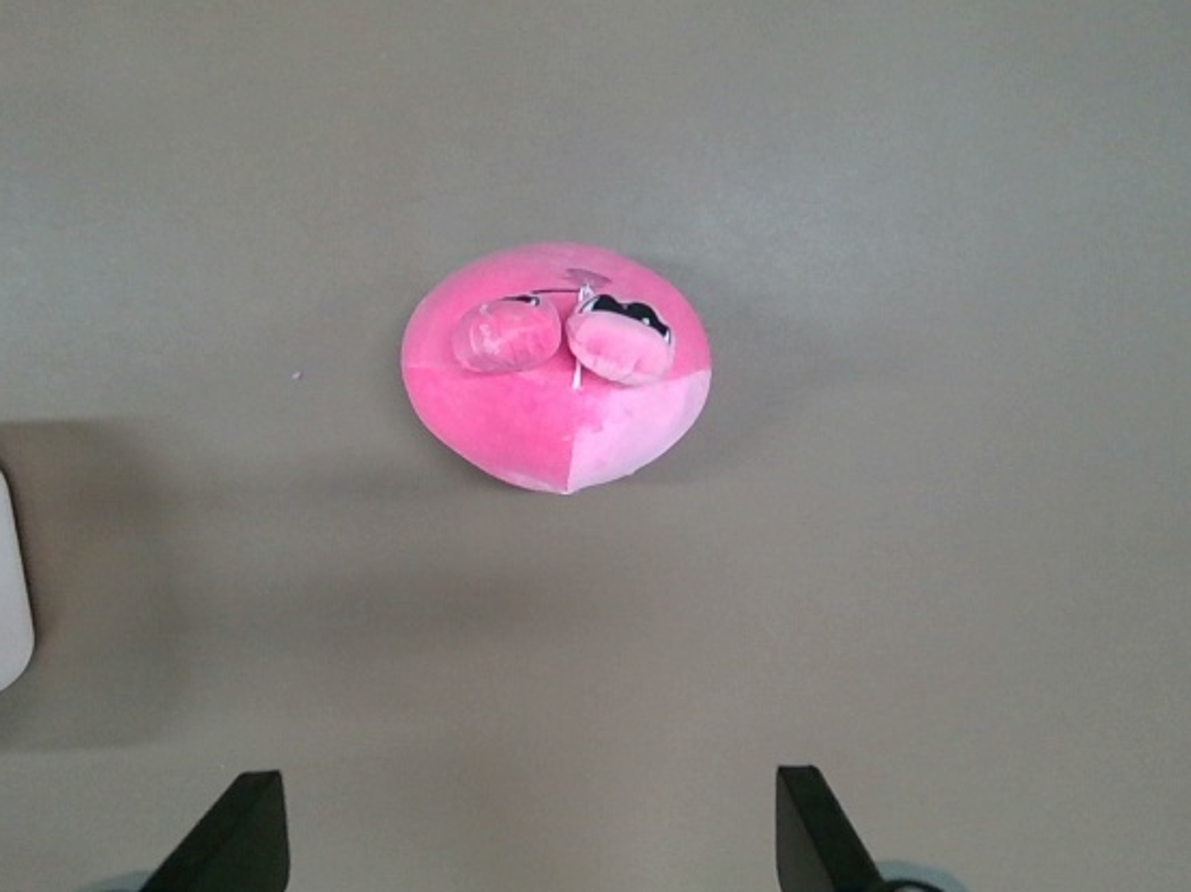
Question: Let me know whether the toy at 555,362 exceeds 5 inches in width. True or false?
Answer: true

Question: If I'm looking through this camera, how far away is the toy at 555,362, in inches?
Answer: 17.0 inches

